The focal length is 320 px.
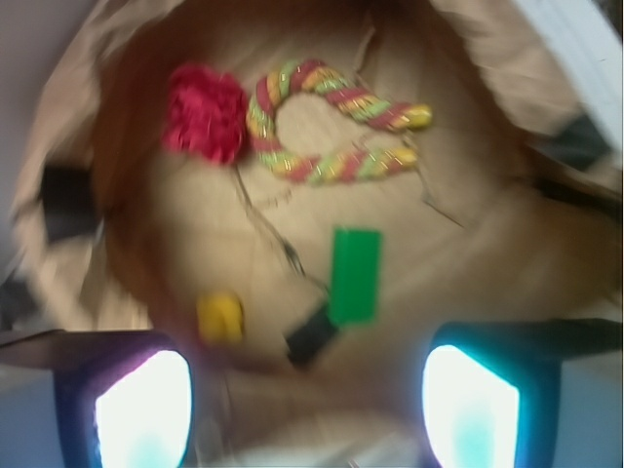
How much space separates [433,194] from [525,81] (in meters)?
0.106

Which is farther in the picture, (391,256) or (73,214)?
(391,256)

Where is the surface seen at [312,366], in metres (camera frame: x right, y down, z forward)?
(0.012, 0.093, 0.234)

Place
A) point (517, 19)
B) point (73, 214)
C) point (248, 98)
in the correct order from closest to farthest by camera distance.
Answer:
point (517, 19) < point (73, 214) < point (248, 98)

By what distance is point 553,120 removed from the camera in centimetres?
10.3

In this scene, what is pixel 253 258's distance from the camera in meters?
0.224

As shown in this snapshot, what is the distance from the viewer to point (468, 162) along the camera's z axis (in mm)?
198

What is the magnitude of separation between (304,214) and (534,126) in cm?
13.9

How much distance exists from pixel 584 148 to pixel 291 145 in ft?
0.490

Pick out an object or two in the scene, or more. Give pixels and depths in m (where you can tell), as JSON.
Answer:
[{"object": "red-yellow-green striped rope", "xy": [354, 101]}, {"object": "green block", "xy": [355, 275], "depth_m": 0.210}, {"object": "red fuzzy ball", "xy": [204, 112], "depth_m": 0.172}]

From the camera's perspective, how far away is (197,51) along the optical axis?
184 mm

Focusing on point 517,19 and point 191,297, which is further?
point 191,297

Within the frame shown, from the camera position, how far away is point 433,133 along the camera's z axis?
0.197 m

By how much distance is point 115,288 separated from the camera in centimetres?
15.9

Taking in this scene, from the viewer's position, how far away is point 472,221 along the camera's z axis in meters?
0.205

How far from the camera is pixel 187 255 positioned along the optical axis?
224 mm

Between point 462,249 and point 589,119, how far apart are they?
0.120 metres

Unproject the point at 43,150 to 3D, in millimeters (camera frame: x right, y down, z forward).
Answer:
(-120, -42, 143)
